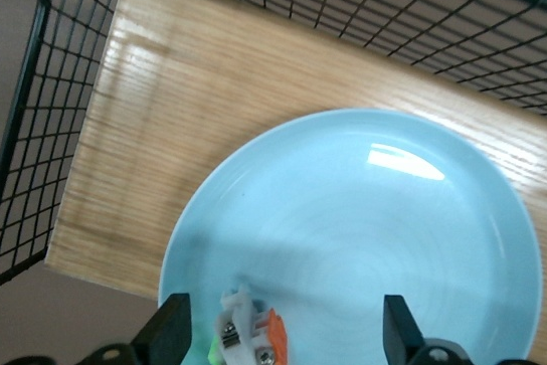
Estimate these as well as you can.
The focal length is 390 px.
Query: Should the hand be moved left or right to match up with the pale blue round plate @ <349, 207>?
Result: Right.
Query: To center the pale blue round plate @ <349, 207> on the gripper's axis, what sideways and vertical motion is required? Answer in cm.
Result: Right: 2.9 cm / up: 4.3 cm.
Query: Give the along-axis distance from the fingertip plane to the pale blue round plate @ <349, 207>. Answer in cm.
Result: 3.3 cm.
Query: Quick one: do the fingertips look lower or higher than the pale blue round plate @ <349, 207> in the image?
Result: Lower.
